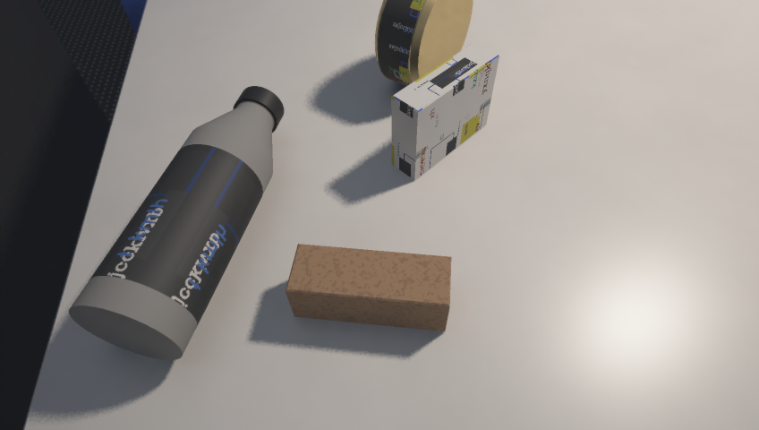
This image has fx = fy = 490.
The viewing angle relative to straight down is 38°.
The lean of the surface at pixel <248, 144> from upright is 47°.
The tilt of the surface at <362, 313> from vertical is 0°.
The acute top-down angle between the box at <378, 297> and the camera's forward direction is 82°.
